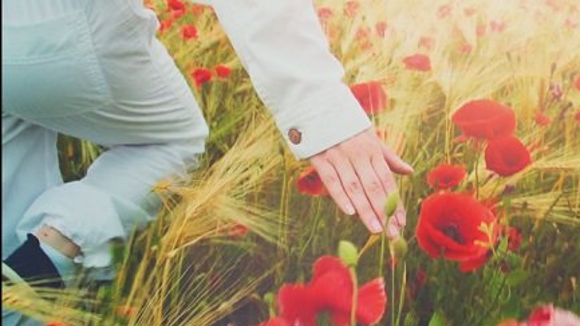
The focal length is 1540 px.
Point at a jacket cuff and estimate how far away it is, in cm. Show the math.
Location: (323, 122)
Opposite edges: (284, 138), (362, 109)
Size in pixels = √((362 − 284)² + (138 − 109)²) = 83 px
Actual size ≈ 11.5 cm
Depth = focal length × actual size / size in pixels = 1540 × 11.5 / 83 = 213.4 cm
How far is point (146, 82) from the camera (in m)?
2.120
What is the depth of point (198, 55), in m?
2.200
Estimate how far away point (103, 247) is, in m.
2.142
